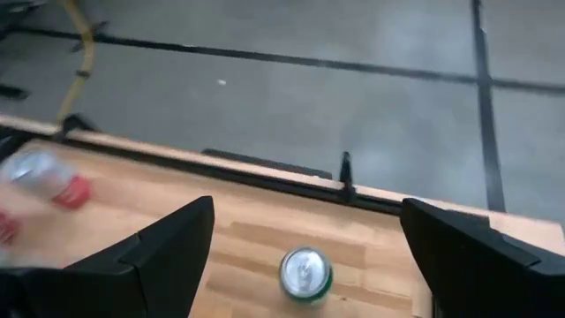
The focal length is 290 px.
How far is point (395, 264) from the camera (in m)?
0.436
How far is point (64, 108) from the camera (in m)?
1.886
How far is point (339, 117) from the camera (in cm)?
165.5
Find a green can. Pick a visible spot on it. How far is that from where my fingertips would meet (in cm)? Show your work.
Where the fingertips would meet: pixel (315, 207), depth ≈ 10.9 cm
Green can: pixel (305, 271), depth ≈ 32.7 cm
Ahead = object depth - fingertip depth = 32.7 - 10.9 = 21.8 cm
Right of the fingertips ≈ 1.0 cm
Down from the fingertips ≈ 11.1 cm
Distance = √(ahead² + right² + down²) = √(21.8² + 1.0² + 11.1²) = 24.5 cm
